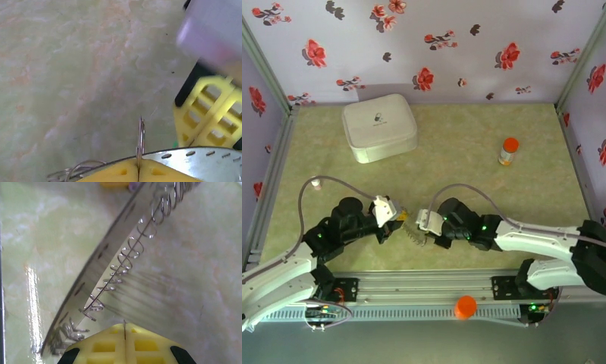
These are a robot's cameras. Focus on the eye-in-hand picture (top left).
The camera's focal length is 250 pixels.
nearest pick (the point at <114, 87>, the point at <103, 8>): The point at <114, 87>.
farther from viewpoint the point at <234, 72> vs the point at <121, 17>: The point at <121, 17>.
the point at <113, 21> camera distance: 42.0 cm.
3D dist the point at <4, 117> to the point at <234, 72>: 29.2 cm.
